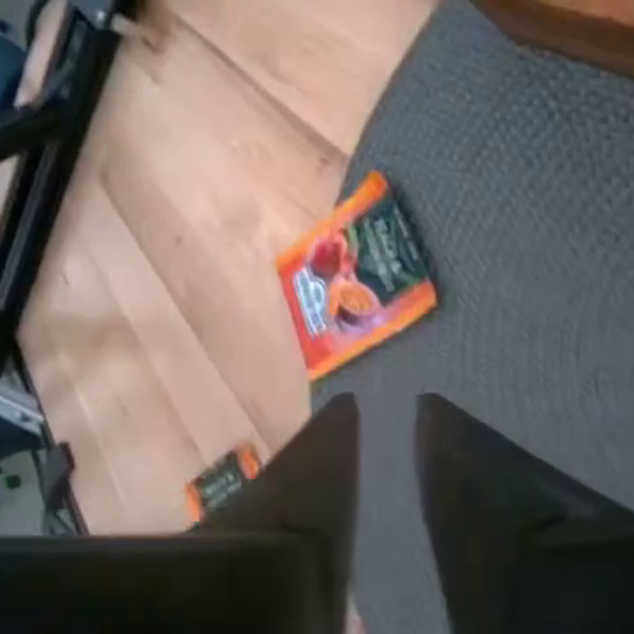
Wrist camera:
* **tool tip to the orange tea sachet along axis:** 13.9 centimeters
